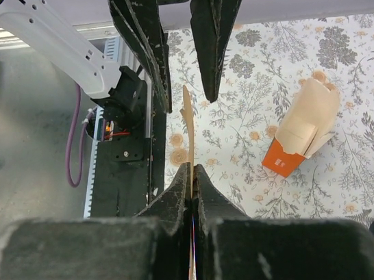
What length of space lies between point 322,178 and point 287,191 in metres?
0.07

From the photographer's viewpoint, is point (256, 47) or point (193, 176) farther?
point (256, 47)

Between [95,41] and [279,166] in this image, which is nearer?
[279,166]

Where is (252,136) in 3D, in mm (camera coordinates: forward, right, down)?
(555, 136, -9)

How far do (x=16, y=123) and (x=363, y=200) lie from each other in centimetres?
75.7

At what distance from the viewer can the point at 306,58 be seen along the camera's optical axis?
0.61 meters

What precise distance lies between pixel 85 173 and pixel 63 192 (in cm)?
5.5

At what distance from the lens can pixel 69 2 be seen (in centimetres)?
68.0

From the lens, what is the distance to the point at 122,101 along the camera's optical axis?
475 millimetres

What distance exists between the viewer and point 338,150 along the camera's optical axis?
1.700ft

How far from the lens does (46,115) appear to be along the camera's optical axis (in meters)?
0.64

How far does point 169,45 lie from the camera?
681 mm

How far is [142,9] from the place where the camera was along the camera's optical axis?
5.55 inches

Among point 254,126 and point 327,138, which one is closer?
point 327,138

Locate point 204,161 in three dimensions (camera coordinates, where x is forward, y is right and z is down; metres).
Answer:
(0.545, 0.036, 0.044)

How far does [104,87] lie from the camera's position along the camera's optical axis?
17.41 inches

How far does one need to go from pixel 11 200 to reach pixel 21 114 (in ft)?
0.68

